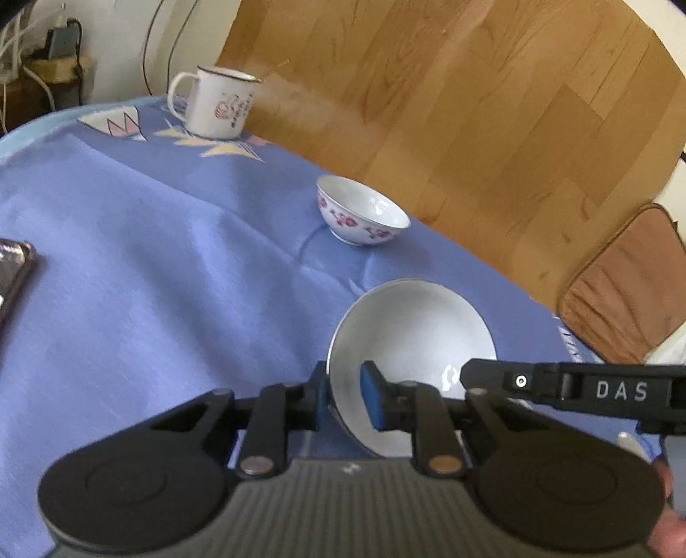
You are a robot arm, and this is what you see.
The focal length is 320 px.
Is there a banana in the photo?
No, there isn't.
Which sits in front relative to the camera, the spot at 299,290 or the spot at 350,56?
spot at 299,290
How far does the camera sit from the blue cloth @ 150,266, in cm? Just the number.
16.1
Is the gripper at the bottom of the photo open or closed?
Open.
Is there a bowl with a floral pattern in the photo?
Yes, there is.
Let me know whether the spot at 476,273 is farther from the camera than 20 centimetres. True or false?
true
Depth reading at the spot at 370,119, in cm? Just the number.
42.0
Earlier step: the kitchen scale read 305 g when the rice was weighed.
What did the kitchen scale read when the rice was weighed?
The kitchen scale read 305 g.
